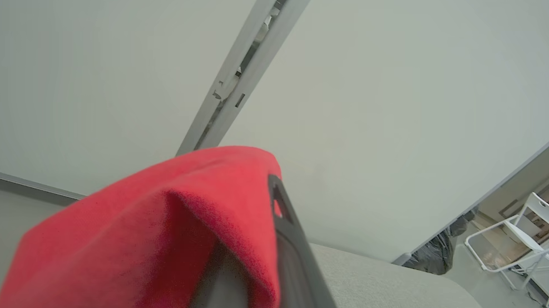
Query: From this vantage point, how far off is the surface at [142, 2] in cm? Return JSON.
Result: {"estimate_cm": 45.3}
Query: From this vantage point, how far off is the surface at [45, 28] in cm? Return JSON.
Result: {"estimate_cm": 43.4}
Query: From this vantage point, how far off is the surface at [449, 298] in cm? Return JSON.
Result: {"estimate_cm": 71.4}
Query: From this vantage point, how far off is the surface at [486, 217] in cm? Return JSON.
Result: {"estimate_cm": 359.9}
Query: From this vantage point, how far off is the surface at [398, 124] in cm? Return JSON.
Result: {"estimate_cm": 75.2}
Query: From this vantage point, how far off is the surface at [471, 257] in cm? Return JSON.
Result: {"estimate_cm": 264.9}
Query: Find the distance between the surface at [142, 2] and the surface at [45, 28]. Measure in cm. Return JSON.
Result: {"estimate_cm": 17.5}
